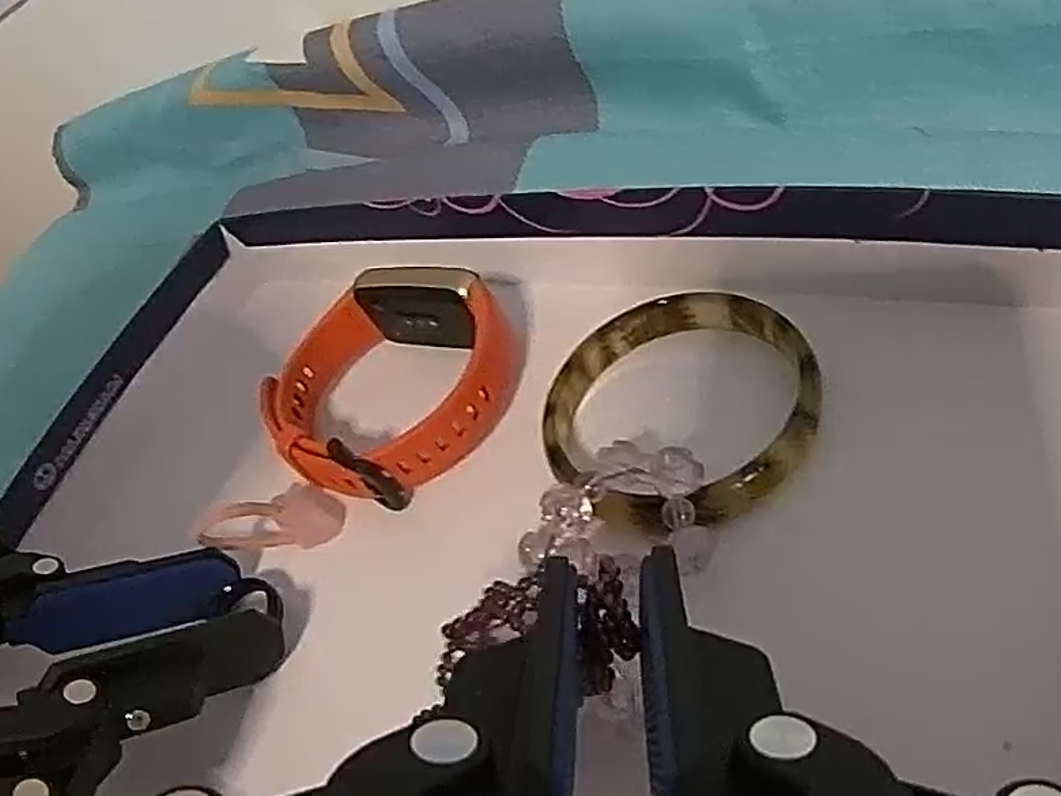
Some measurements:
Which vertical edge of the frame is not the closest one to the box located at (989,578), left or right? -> left
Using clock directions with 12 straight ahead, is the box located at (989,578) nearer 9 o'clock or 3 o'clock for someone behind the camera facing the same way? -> 3 o'clock
